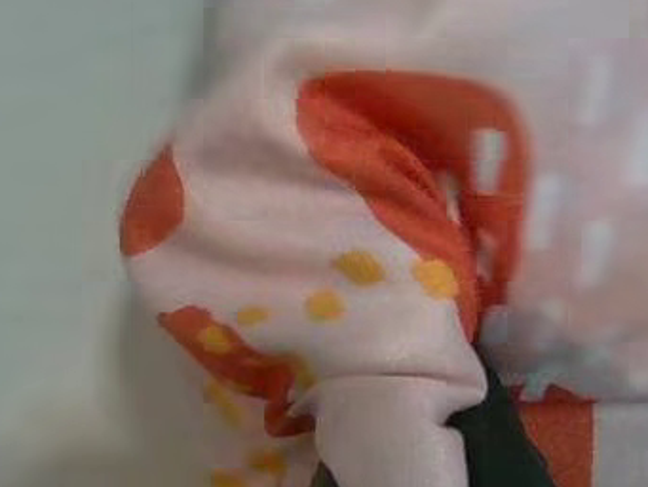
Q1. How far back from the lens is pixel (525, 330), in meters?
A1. That's 0.094 m.

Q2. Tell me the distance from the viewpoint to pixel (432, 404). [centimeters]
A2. It's roughly 7.5 cm from the lens.

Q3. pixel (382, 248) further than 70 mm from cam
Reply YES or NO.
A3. YES.

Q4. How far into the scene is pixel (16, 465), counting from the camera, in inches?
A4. Depth: 9.1 in.

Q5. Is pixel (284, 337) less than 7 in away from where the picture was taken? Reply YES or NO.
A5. YES.

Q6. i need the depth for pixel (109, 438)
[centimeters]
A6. 22.9 cm from the camera.

